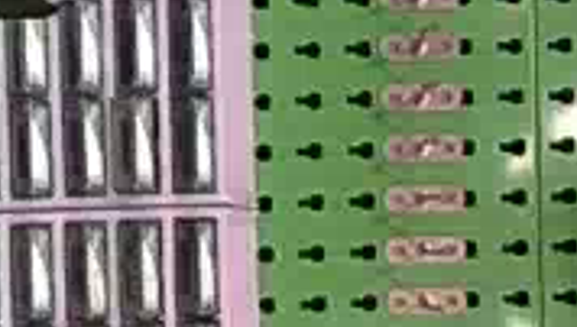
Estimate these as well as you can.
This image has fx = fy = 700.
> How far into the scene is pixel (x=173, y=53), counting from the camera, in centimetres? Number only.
56.2
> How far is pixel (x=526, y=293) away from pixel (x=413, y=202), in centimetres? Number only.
14.3
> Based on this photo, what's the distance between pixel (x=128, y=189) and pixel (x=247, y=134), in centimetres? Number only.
14.0
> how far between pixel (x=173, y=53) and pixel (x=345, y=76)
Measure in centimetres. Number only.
19.5
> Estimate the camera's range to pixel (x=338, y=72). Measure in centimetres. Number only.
69.5
